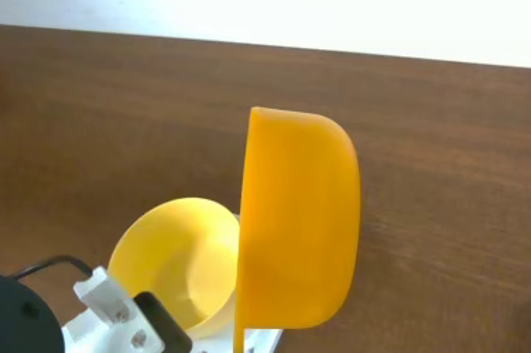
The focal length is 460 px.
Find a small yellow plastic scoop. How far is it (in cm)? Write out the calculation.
Location: (300, 213)
Endpoints: (240, 239), (356, 245)
Span in the image = sqrt((356 - 240)^2 + (245 - 239)^2) = 116 px
Physical span: about 2.7 cm
Depth = focal length * physical span / span in the image = 460 * 2.7 / 116 = 10.7 cm
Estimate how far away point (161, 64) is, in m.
0.656
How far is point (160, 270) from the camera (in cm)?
41.1
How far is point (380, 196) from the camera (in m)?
0.436
